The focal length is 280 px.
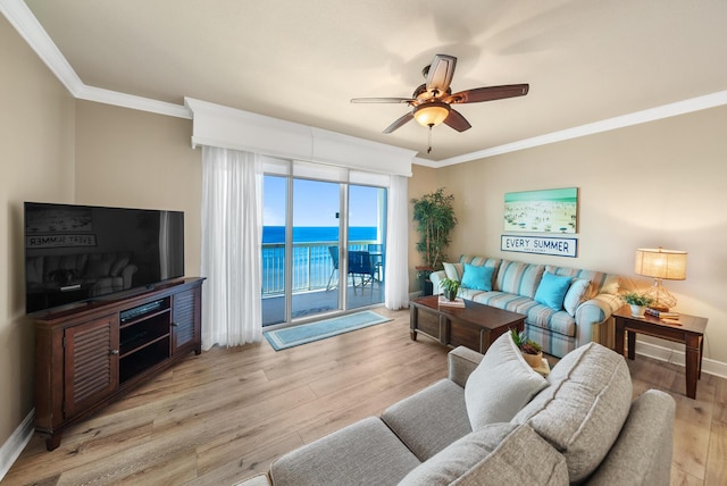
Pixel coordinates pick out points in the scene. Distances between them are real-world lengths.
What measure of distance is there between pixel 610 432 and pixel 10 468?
292cm

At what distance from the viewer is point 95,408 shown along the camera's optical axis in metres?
1.91

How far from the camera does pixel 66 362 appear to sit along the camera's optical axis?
1.74 meters

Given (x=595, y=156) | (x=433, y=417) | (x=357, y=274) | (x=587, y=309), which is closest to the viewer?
(x=433, y=417)

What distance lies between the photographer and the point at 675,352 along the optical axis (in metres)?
2.78

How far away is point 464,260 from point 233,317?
11.3ft

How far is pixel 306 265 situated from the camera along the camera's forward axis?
16.0ft

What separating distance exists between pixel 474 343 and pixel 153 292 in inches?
116

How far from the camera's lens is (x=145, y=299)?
2258 millimetres

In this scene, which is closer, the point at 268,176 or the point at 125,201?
the point at 125,201

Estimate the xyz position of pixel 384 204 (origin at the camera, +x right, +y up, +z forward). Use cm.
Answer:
(36, 65, 470)

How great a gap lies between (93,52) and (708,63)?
4565 mm

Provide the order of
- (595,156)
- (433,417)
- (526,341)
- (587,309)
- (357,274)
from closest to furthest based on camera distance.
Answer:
(433,417), (526,341), (587,309), (595,156), (357,274)

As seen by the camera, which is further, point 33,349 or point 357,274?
point 357,274

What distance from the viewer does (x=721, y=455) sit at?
1.67 m

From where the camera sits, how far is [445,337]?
116 inches

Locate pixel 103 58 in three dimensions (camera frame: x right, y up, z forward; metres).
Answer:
(-1.98, 1.41, 2.10)

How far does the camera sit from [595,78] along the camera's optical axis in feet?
7.50

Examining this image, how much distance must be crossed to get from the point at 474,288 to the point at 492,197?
1.51 m

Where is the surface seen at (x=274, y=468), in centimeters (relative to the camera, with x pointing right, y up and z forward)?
(-35, -88, 107)

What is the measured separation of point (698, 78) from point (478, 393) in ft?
10.5

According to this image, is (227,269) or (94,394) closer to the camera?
(94,394)

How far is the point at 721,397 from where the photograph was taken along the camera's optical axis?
2225 mm
